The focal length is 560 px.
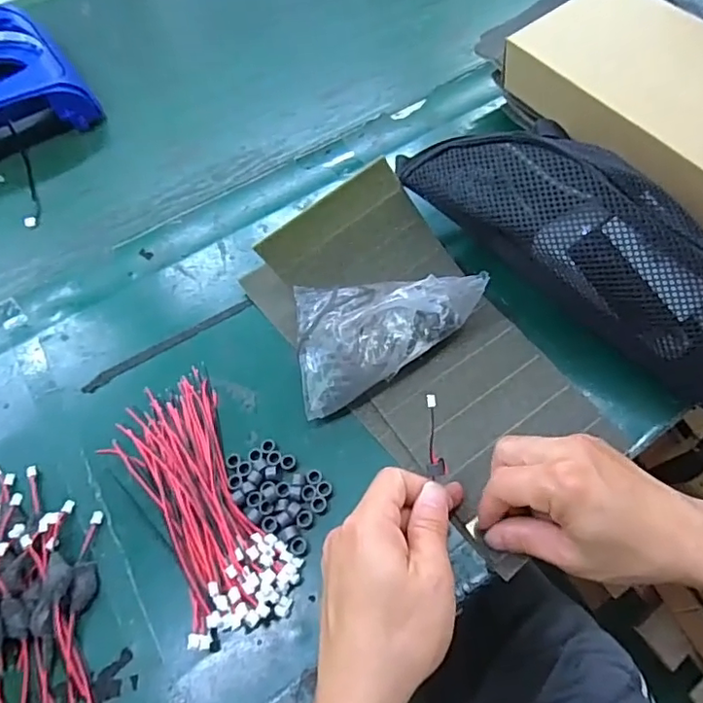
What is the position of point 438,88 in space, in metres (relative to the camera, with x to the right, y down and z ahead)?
(0.092, -0.277, 0.566)

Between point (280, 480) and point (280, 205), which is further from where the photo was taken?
point (280, 205)

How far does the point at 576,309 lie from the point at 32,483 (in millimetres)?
401

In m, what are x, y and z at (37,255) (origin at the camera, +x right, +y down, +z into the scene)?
(-0.278, -0.088, 0.518)

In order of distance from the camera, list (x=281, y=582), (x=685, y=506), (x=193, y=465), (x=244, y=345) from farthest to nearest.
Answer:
1. (x=244, y=345)
2. (x=193, y=465)
3. (x=281, y=582)
4. (x=685, y=506)

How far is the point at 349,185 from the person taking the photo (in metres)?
0.421

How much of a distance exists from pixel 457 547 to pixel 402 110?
430mm

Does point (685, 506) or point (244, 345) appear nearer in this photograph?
point (685, 506)

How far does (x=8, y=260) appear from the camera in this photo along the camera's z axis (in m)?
0.520

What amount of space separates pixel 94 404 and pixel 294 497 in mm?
171

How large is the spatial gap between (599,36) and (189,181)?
0.392 metres

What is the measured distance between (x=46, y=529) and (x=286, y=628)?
166mm

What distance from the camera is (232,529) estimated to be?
0.364m

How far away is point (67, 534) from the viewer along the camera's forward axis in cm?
38.6

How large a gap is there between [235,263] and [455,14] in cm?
44.0

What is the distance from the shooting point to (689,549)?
0.280 m

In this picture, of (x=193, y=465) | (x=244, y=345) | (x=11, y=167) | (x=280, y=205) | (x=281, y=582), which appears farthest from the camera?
(x=11, y=167)

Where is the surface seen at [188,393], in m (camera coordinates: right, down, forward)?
(-0.118, 0.029, 0.426)

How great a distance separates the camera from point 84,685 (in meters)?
0.342

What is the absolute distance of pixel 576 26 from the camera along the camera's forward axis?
1.451 ft

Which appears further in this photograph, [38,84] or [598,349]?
[38,84]

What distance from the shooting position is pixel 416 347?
400 millimetres

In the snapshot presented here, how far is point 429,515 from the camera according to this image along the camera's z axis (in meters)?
0.315
